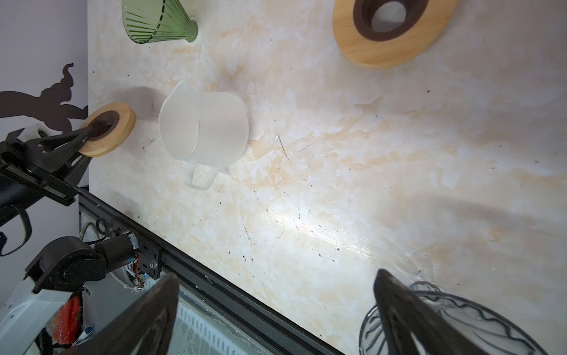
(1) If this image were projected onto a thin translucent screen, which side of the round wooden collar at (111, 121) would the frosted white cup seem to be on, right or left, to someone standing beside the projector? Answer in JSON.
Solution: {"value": "right"}
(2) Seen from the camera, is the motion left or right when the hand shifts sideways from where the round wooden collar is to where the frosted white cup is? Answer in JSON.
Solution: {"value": "right"}
